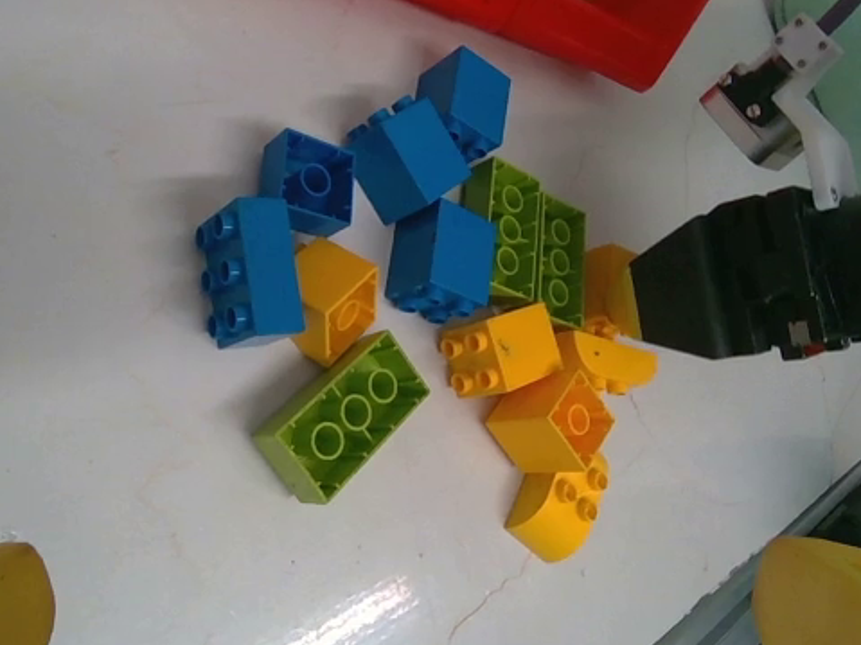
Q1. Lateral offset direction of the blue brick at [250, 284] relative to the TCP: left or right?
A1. Left.

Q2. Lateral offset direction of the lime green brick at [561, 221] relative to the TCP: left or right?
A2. Right.

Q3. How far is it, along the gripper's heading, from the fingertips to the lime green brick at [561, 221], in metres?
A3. 0.27 metres.

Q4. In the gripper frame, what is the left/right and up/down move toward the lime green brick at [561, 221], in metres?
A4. 0.08 metres to the right / 0.04 metres down.

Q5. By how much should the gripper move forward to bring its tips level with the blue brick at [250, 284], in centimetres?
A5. 15 centimetres.

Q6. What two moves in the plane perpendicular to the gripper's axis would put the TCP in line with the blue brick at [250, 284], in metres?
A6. 0.05 metres to the left / 0.02 metres down.

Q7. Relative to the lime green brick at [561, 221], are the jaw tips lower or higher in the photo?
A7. Lower.

